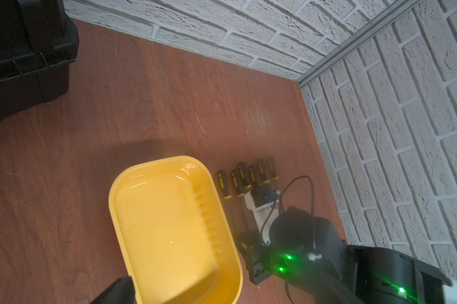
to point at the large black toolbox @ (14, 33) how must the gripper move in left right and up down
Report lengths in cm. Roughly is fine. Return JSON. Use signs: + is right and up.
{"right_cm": -20, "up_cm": 12}

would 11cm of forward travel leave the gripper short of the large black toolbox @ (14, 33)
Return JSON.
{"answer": true}

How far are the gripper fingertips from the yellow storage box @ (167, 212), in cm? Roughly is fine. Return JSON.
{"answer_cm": 28}

